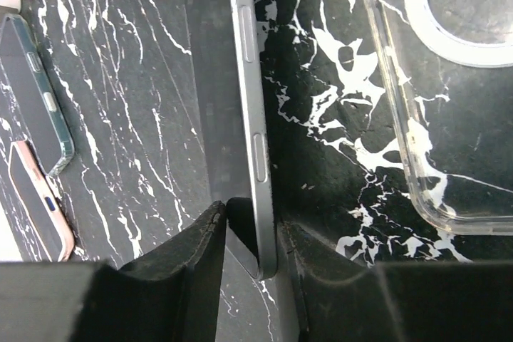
[request] Please estimate how far the case located at column 467, row 50 lies ahead of the gripper tips along its pointing axis. Use a full sentence.
[reply] Looking down the gripper's axis, the fingertips are behind the case located at column 467, row 50 by 0.4 in.
[request] Give the distance from the end effector fingertips to the phone located at column 42, row 117. Use a full sentence.
[reply] The distance from the fingertips to the phone located at column 42, row 117 is 10.0 in.
[request] How far to the side of the end effector does the case located at column 467, row 50 lie? Use a full sentence.
[reply] Measured sideways from the fingers, the position of the case located at column 467, row 50 is 2.8 in to the right.
